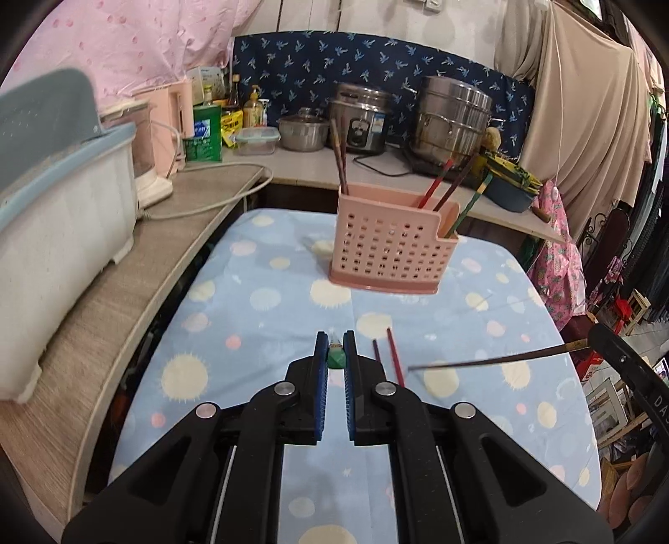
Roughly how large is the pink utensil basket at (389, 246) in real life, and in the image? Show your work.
Physical size ≈ 16.0 cm
Edge pixels: (388, 292), (402, 190)
Apparent size = √((402 - 388)² + (292 - 190)²) = 103 px
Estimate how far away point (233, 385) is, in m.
0.254
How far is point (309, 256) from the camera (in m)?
0.445
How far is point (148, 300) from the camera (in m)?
0.247
